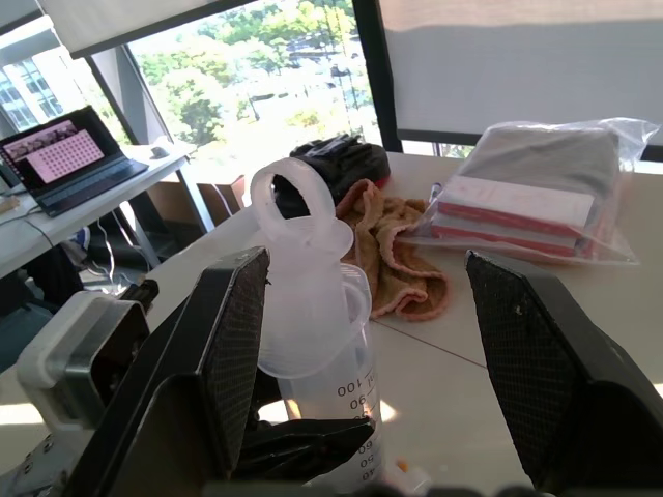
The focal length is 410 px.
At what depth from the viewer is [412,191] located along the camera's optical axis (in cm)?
70.2

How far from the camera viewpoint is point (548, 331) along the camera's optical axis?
66mm

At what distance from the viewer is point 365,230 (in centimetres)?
57.7

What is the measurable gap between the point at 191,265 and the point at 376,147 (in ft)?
1.294

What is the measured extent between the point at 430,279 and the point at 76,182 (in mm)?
1418

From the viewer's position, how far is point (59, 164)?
4.595ft

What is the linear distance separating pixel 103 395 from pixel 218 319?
0.131 metres

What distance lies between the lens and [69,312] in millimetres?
175

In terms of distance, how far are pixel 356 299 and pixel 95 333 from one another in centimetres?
11.1

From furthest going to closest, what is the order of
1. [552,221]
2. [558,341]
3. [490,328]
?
[552,221] > [490,328] > [558,341]

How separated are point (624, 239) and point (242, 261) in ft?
1.543

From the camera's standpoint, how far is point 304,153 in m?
0.697

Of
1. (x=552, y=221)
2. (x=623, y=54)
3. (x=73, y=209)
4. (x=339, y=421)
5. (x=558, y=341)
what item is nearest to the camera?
(x=558, y=341)

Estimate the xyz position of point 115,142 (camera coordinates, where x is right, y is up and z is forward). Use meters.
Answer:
(-0.791, 0.406, 1.519)

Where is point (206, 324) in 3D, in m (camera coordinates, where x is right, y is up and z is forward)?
(-0.019, -0.012, 0.066)

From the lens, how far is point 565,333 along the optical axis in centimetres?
6.4

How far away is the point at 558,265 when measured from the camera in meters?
0.460

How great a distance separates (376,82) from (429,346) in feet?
2.951

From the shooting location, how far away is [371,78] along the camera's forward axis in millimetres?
1127

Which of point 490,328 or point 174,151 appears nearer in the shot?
point 490,328

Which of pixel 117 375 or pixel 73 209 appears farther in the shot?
pixel 73 209

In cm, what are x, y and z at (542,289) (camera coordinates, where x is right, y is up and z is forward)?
(3.9, -0.7, 7.3)

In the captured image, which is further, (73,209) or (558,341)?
(73,209)
